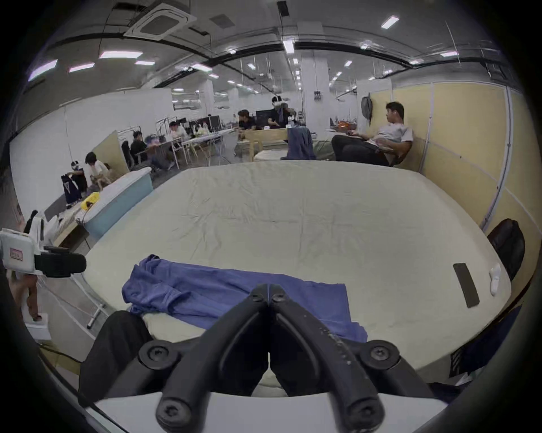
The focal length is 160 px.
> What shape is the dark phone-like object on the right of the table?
It is a flat, thin rectangle.
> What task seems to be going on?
The robot seems to be folding a piece of blue fabric on the table.
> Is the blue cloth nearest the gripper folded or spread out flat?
Folded into a long strip
> Quick one: depth of the point at (318, 122) (mm)? Roughly is fine.
5479 mm.
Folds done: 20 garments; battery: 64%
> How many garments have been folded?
20 garments
